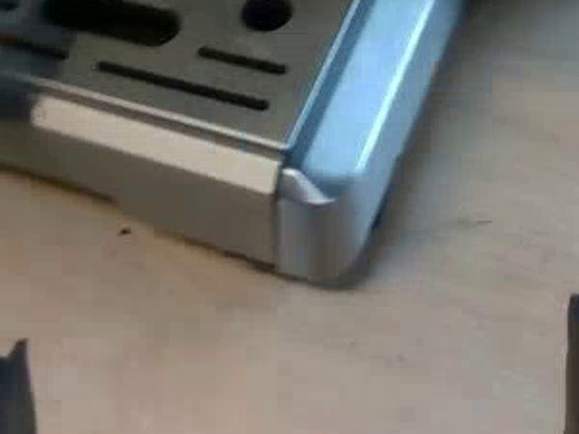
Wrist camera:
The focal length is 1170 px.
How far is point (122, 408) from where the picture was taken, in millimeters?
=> Around 407 mm.
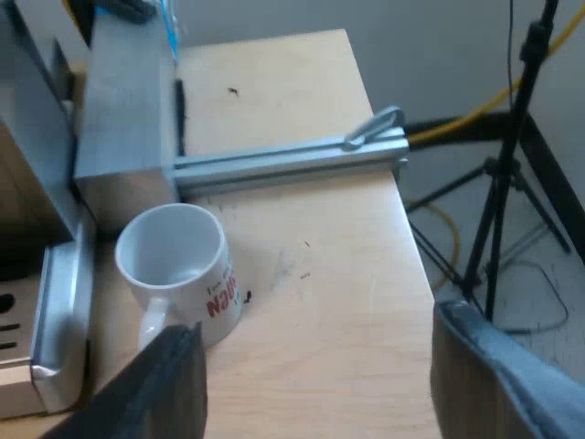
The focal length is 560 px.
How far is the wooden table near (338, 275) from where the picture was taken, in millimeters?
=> Around 513 mm.
